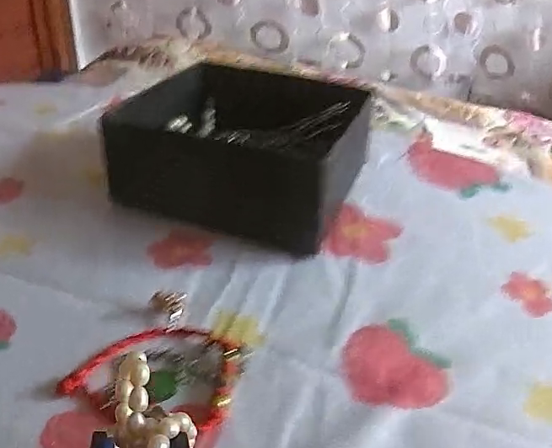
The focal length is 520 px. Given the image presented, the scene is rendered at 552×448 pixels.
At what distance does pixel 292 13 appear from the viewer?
2.016 m

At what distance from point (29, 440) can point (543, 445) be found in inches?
8.22

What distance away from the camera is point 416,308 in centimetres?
24.6

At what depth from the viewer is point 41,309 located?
221 mm

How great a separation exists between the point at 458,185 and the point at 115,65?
1151 millimetres

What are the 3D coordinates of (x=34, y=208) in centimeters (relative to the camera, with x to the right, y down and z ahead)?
(-14.6, -1.3, 29.4)

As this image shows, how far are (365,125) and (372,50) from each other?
1861 mm

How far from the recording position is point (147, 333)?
21.3 centimetres

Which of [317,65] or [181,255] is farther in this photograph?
[317,65]

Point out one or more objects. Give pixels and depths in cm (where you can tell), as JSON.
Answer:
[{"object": "bunched pearl strand", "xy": [142, 436]}, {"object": "black box", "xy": [234, 158], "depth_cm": 25.2}, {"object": "red cord bracelet", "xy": [150, 377]}]

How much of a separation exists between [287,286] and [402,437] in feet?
0.308

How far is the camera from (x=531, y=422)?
0.194 meters

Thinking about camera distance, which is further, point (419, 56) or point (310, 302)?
point (419, 56)

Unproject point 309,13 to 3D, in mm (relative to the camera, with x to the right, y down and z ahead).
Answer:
(177, -857, 1999)

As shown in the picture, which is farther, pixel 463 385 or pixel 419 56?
pixel 419 56

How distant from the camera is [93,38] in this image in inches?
87.97

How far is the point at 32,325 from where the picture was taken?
212mm

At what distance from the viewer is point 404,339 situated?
22.7 centimetres
